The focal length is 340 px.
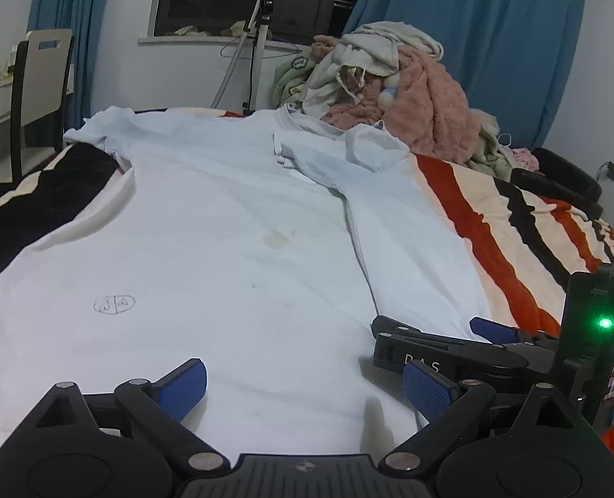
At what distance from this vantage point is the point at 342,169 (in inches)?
19.45

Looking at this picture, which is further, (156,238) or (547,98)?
(547,98)

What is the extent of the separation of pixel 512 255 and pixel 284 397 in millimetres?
456

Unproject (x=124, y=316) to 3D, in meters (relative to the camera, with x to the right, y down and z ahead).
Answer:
(-0.128, 0.044, 0.207)

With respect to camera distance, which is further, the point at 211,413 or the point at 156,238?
the point at 156,238

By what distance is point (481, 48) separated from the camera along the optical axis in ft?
4.737

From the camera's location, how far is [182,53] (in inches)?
57.22

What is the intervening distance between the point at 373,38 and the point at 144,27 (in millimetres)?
1161

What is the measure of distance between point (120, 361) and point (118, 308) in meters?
0.047

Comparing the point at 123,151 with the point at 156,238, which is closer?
the point at 156,238

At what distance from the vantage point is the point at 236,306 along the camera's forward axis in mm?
239

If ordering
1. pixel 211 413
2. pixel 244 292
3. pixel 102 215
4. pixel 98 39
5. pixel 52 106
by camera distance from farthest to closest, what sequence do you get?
pixel 98 39 → pixel 52 106 → pixel 102 215 → pixel 244 292 → pixel 211 413

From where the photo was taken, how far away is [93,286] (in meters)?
0.221

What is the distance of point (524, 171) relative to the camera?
3.871 feet

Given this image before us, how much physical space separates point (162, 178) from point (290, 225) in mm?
171

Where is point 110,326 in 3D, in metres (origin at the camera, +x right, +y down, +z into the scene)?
(-0.134, 0.050, 0.196)

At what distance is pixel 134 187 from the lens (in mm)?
350

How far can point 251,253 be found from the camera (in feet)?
0.955

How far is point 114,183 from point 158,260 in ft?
0.519

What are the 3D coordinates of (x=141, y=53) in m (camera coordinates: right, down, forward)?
(-0.862, -1.063, 1.410)

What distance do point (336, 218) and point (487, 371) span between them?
0.262m

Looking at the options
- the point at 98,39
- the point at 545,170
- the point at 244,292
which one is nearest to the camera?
the point at 244,292

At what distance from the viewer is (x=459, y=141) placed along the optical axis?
1207mm
